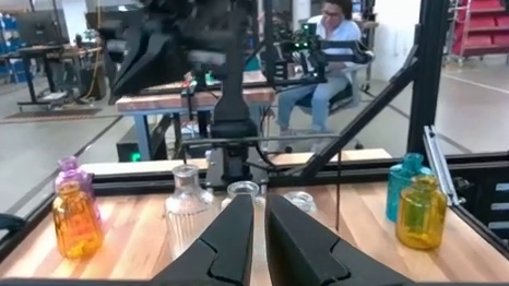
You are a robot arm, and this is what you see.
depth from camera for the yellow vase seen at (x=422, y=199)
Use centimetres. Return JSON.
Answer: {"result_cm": 49.1}
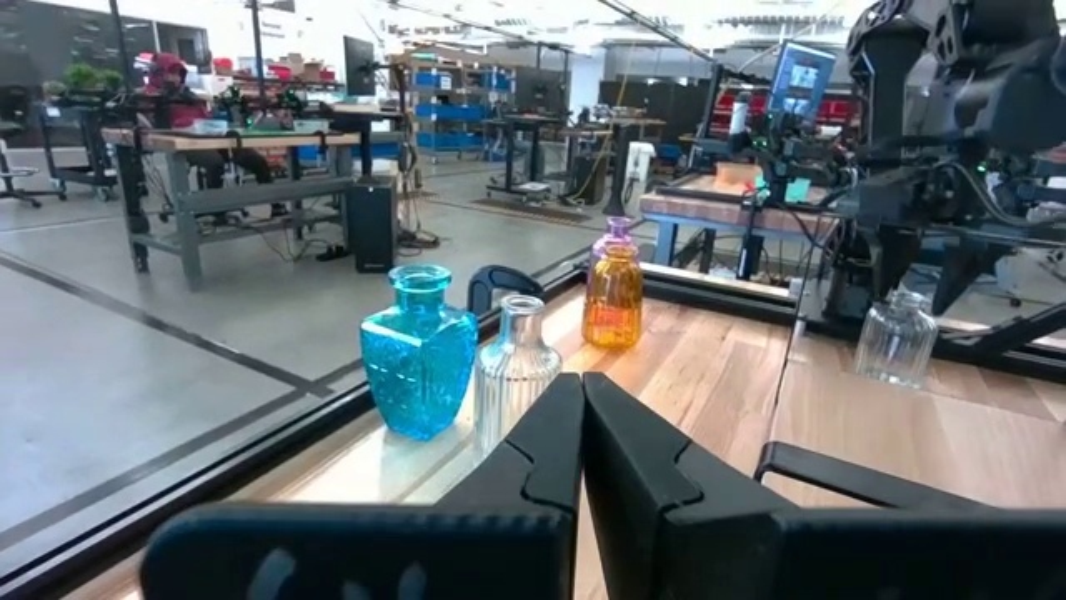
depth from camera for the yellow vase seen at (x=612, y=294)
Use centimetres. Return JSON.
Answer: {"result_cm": 59.1}
